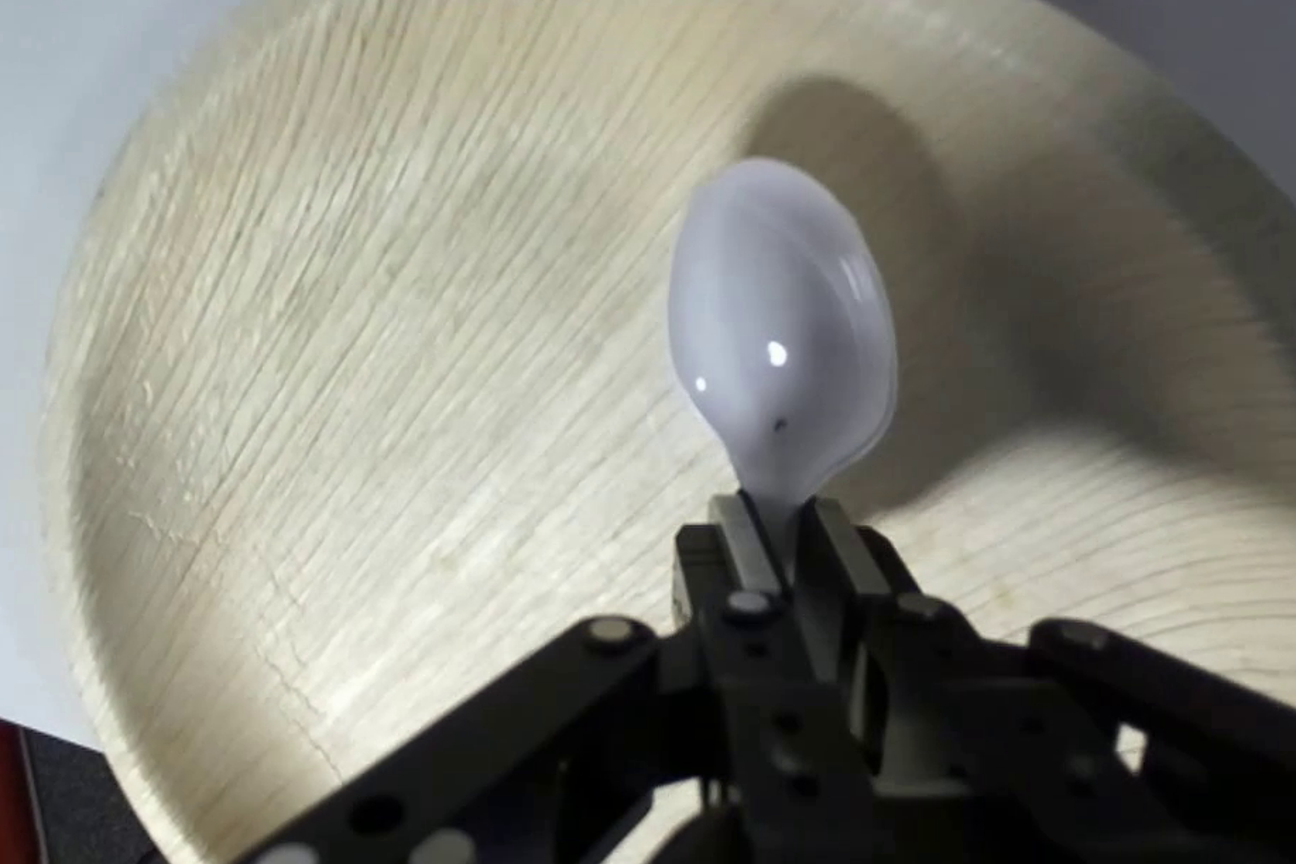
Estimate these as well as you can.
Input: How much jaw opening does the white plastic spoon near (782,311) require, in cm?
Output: 3.8 centimetres wide.
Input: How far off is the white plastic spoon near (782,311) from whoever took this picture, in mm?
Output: The depth is 159 millimetres.
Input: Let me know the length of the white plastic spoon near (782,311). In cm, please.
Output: 5.3 centimetres.
